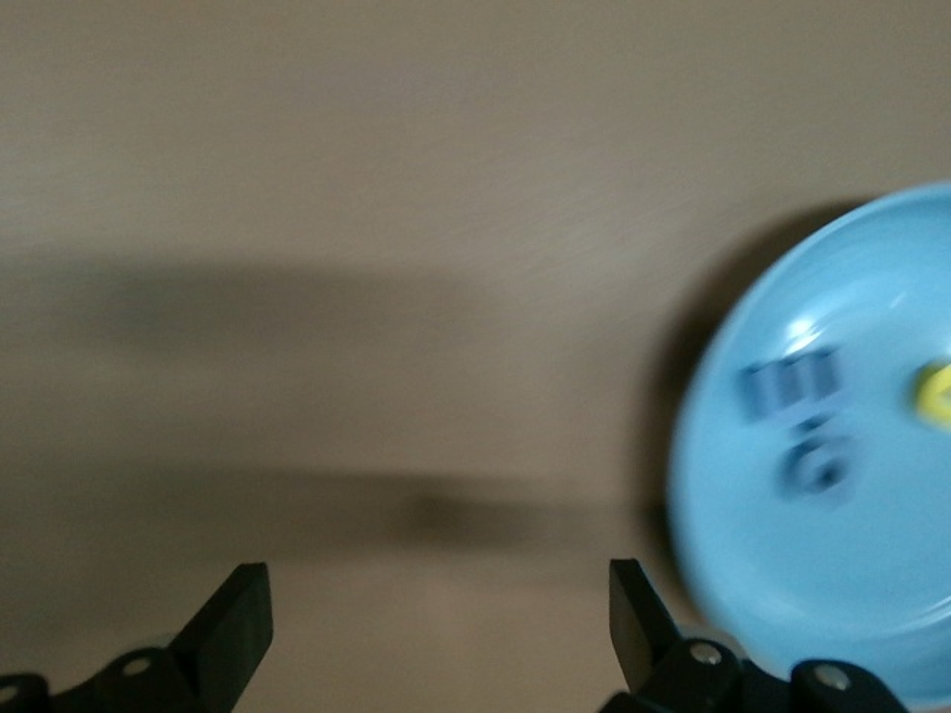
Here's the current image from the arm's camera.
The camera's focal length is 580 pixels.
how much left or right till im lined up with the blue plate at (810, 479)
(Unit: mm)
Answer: Approximately 143 mm right.
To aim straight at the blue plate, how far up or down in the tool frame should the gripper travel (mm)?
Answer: Target offset 5 mm up.
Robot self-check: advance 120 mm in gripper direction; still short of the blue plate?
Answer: Nope
